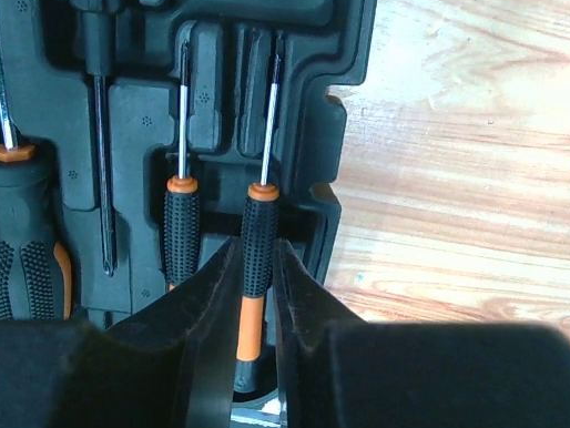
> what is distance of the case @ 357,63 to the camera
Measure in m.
Somewhere near 0.128 m.
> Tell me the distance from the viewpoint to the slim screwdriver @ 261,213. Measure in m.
0.154 m, roughly.
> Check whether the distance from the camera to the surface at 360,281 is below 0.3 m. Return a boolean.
true
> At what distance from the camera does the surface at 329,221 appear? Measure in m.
Somewhere near 0.151 m.
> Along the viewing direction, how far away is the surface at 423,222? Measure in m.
Around 0.190 m.
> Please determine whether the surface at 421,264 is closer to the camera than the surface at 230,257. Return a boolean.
false
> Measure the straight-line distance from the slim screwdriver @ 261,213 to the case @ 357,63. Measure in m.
0.060 m or so.
